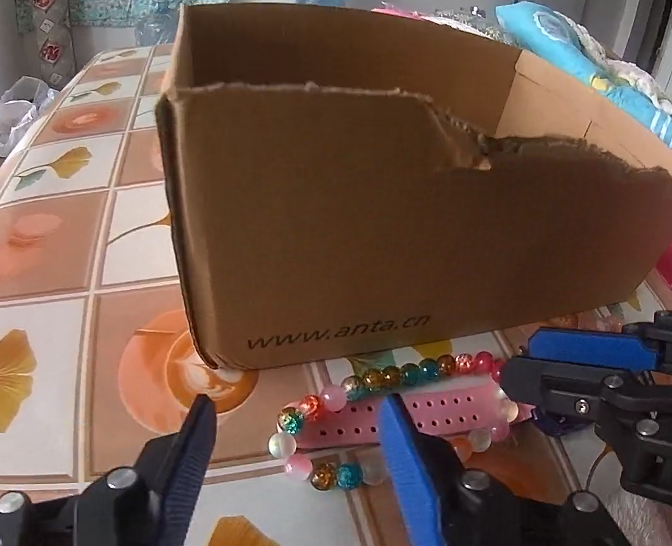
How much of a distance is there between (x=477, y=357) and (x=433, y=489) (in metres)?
0.111

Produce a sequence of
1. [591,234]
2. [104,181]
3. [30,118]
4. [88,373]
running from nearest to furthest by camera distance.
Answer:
1. [88,373]
2. [591,234]
3. [104,181]
4. [30,118]

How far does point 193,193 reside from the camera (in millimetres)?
97

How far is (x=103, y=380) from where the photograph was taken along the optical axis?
14.0 cm

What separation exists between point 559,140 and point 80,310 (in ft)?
0.733

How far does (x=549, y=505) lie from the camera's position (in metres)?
0.067

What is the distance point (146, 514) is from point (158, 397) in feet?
0.283

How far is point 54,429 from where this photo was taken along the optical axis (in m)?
0.119

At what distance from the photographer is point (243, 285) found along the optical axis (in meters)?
0.125

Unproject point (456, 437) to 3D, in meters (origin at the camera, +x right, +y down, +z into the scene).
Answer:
(0.053, 0.068, 0.149)

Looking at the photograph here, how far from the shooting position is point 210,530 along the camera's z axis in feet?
0.356

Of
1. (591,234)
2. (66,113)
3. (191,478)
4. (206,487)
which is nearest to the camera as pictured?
(191,478)

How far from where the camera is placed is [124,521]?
5.7 cm

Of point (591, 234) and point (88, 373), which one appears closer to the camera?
point (88, 373)

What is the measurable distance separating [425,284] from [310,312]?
0.048 meters

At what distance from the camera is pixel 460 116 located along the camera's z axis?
0.356 metres

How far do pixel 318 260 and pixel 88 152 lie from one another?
0.852ft

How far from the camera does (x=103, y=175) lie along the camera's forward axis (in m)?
0.245

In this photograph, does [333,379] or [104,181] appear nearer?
[333,379]

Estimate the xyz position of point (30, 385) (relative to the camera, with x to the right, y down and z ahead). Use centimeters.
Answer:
(-13.5, 4.7, 12.8)

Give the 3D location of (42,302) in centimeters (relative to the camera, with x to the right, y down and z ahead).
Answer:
(-15.1, 1.2, 16.0)

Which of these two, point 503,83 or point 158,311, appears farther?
point 503,83

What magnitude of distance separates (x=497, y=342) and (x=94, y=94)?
0.473m
